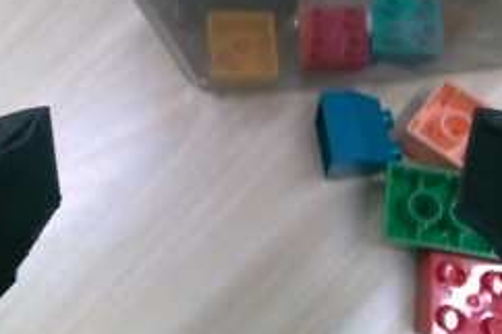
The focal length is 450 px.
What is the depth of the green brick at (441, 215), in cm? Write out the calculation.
Physical size ≈ 3.2 cm
Opposite edges: (437, 248), (449, 170)
Size in the image = √((449 - 437)² + (248 - 170)²) = 79 px
Depth = focal length × physical size / size in the image = 450 × 3.2 / 79 = 18.2 cm
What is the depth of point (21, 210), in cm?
7.9
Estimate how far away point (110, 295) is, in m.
0.203
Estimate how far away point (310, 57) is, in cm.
19.3
